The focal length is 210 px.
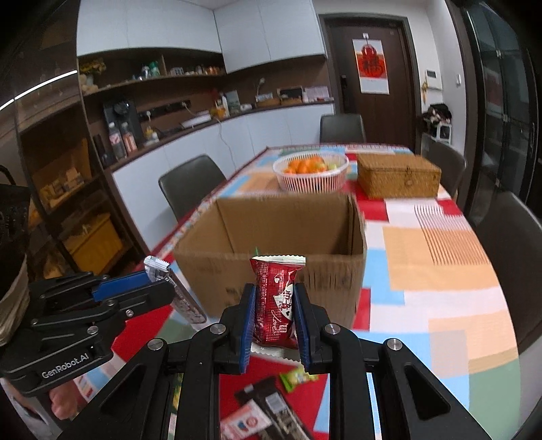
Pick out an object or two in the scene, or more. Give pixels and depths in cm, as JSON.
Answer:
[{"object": "red snack packet", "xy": [276, 298], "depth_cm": 10.8}, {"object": "dark bar", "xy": [277, 409], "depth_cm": 18.3}, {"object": "green candy", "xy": [298, 375], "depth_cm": 21.9}, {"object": "box", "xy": [281, 233], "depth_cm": 36.1}]

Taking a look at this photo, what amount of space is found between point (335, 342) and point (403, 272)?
0.34 m

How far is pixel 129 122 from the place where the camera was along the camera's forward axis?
1.06m

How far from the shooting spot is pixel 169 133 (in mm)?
1389

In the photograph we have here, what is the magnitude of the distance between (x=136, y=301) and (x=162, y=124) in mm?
1854

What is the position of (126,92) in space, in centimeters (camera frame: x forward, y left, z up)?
(96.2, 107.1, 102.0)

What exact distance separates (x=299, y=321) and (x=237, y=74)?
2.62m

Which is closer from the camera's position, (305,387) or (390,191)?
(305,387)

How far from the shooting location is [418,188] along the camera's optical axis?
0.50 meters

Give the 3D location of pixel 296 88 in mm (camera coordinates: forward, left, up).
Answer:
(1802, -234, 1518)

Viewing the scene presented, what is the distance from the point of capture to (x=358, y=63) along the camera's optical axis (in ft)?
5.15

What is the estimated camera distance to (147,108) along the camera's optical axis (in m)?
1.23

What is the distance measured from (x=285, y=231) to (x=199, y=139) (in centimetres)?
132.9

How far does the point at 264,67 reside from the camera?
1.75 metres

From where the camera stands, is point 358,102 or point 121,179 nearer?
point 121,179

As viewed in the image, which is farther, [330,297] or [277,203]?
[277,203]

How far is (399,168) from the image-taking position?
0.48 m

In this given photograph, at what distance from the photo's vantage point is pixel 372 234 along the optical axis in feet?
1.41
